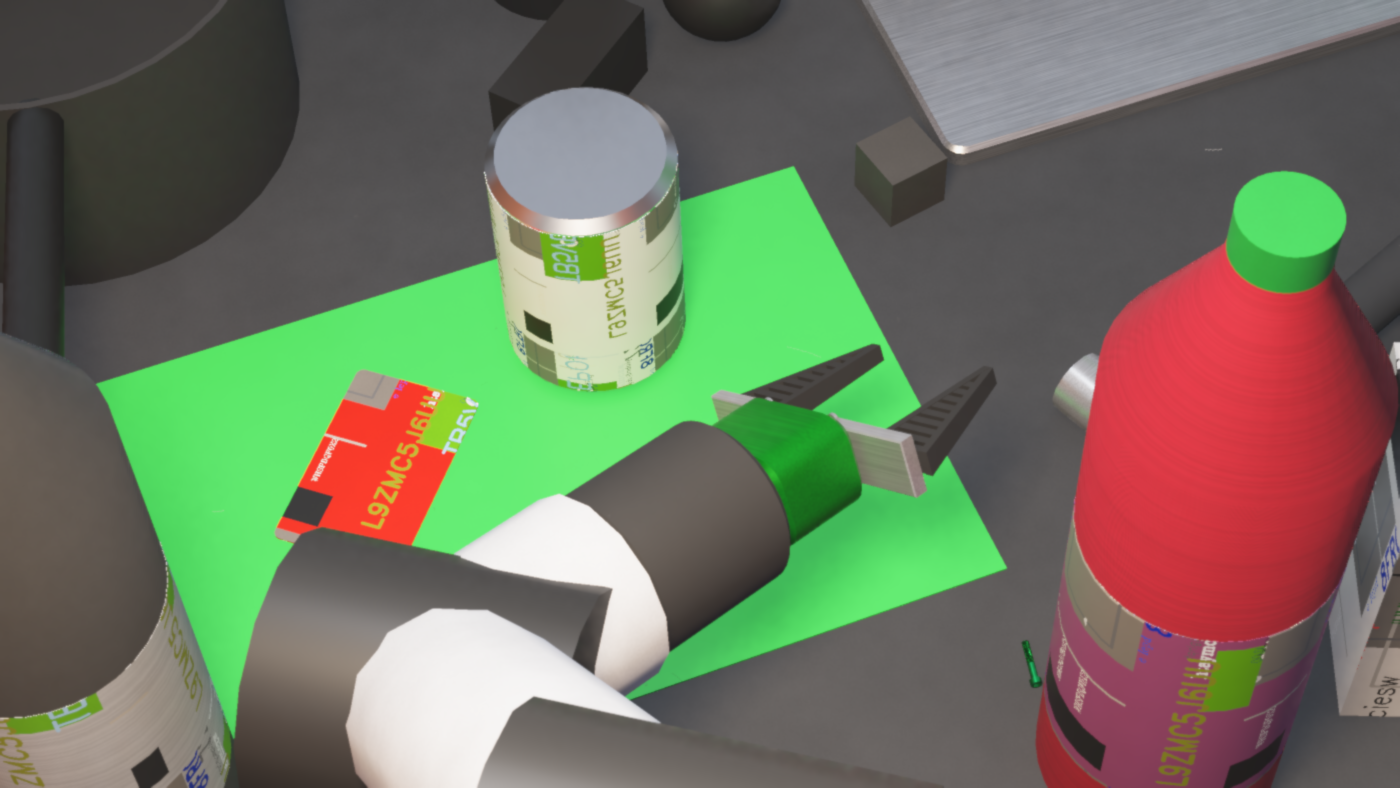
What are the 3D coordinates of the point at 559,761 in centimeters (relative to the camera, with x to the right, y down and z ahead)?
(-3.1, 8.1, 56.9)

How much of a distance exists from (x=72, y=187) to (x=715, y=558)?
1.156ft

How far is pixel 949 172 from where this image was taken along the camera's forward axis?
43.81 inches

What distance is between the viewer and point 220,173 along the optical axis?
108.0cm

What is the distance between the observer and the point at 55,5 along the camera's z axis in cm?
117.9

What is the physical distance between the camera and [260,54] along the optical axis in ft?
3.51

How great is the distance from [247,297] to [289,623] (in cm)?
32.7

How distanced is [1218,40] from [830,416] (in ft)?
1.16

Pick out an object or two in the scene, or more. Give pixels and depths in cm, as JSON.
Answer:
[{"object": "block", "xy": [900, 171], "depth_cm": 107.8}, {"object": "card", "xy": [379, 460], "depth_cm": 103.2}]

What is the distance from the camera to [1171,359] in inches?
28.84

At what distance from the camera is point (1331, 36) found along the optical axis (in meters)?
1.14

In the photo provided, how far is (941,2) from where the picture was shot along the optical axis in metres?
1.16

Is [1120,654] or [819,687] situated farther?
[819,687]

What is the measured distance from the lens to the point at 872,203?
3.613 feet

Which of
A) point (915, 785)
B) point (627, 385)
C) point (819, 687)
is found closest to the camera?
point (915, 785)

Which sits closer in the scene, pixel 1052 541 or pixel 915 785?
pixel 915 785

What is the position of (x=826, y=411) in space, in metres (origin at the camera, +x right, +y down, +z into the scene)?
(0.051, 0.007, 1.041)

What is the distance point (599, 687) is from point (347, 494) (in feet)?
1.14
